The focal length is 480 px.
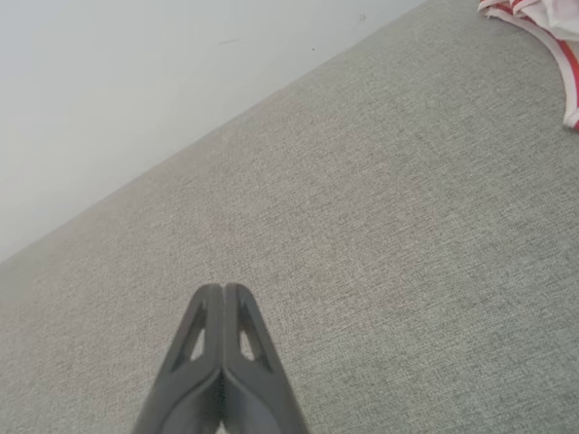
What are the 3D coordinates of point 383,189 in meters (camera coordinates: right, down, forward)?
(0.046, -0.013, 0.244)

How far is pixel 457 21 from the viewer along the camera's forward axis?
33.8 centimetres

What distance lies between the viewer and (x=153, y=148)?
62.4cm

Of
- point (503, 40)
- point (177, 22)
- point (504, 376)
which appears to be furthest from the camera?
point (177, 22)

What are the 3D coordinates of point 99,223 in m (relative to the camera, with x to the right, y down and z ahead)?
(-0.161, 0.006, 0.390)

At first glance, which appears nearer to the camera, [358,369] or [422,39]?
[358,369]

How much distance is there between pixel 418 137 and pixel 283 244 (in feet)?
0.295

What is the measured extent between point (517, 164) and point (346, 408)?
12.5 cm

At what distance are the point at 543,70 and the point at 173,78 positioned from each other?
17.19 inches

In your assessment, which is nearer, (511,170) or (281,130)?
(511,170)

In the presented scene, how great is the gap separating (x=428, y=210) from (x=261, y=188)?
0.108m

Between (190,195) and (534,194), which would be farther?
(190,195)

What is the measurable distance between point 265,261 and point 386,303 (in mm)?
69

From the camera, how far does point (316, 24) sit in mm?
586

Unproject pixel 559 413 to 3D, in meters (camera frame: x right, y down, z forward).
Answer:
(0.078, 0.057, 0.151)

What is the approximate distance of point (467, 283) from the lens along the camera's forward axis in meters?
0.190

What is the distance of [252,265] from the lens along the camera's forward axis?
0.249m

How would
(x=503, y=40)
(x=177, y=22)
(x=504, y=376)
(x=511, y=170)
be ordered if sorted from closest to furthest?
(x=504, y=376)
(x=511, y=170)
(x=503, y=40)
(x=177, y=22)

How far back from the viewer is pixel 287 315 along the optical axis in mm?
216

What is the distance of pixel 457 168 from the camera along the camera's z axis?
0.763 feet

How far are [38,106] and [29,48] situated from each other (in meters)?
0.072

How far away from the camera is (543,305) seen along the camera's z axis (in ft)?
0.569

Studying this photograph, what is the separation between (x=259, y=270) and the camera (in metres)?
0.243
